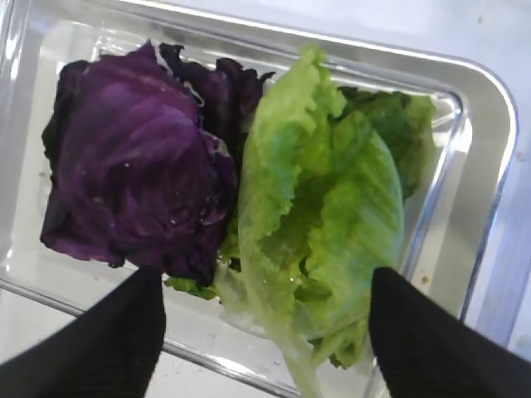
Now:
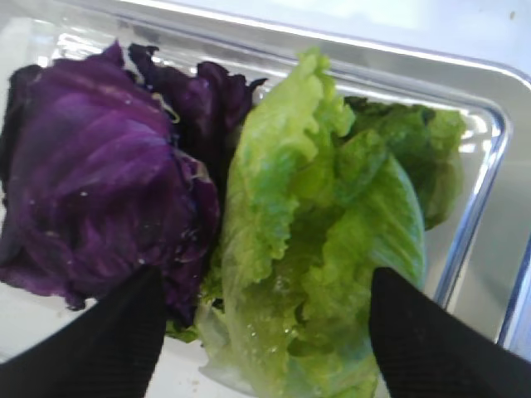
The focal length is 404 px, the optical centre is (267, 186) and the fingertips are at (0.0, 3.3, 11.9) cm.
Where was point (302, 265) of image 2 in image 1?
[304, 226]
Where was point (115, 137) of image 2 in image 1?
[153, 118]
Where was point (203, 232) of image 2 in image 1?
[223, 198]
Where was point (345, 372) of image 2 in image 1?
[341, 311]
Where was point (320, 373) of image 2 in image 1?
[321, 312]
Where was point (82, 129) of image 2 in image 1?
[125, 112]
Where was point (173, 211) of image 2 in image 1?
[199, 179]
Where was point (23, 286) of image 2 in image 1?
[66, 251]
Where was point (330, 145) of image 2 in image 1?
[326, 124]
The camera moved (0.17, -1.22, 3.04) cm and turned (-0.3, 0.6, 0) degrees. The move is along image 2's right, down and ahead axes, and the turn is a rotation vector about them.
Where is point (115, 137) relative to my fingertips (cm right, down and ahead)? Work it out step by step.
Same point in image 1: (153, 118)
Lens distortion: small
Corrected for the turn = (153, 118) rotated by (0.3, -0.6, 0) degrees = (148, 116)
Shift in x = 148 - 115 = 33 px
Pixels from centre = 148 - 267 = -119 px
Depth = (focal length * move right - pixels from centre * move ahead) / shift = (404 * 0.17 - (-119) * 3.04) / 33 = (68.68 - (-361.76)) / 33 = 430.44 / 33 = 13.0 cm
Right of the camera = (x - centre x) * depth / focal length = (115 - 267) * 13.0 / 404 = -4.9 cm
Down from the camera = (y - centre y) * depth / focal length = (137 - 186) * 13.0 / 404 = -1.6 cm
From the fingertips = (right, down, depth) - fingertips = (-4.9, -1.6, 13.0) - (0.0, 3.3, 11.9) = (-4.9, -4.9, 1.1) cm
Between the fingers? no
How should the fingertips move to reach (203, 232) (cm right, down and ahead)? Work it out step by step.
Same point in image 1: (223, 198)
Lens distortion: small
Corrected for the turn = (223, 198) rotated by (0.3, -0.6, 0) degrees = (219, 196)
Shift in y = 196 - 232 = -36 px
Pixels from centre = 196 - 186 = 10 px
Depth = (focal length * move down - pixels from centre * move ahead) / shift = (404 * (-1.22) - 10 * 3.04) / (-36) = (-492.88 - 30.4) / (-36) = -523.28 / (-36) = 14.5 cm
Right of the camera = (x - centre x) * depth / focal length = (203 - 267) * 14.5 / 404 = -2.3 cm
Down from the camera = (y - centre y) * depth / focal length = (232 - 186) * 14.5 / 404 = 1.7 cm
From the fingertips = (right, down, depth) - fingertips = (-2.3, 1.7, 14.5) - (0.0, 3.3, 11.9) = (-2.3, -1.6, 2.6) cm
Between the fingers? no
